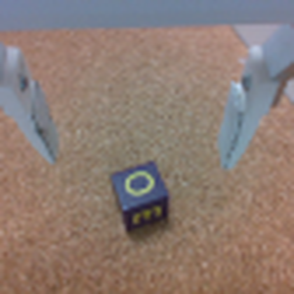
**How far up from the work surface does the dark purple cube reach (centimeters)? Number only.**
3.5

